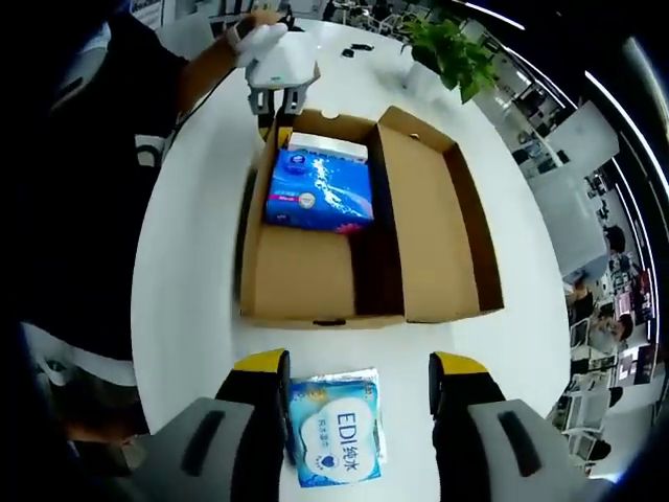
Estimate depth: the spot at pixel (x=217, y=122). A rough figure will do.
roughly 32 cm

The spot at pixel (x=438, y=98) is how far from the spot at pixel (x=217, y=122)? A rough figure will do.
roughly 79 cm

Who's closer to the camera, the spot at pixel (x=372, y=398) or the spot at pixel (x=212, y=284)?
the spot at pixel (x=372, y=398)

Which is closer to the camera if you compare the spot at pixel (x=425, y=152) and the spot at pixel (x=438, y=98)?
the spot at pixel (x=425, y=152)

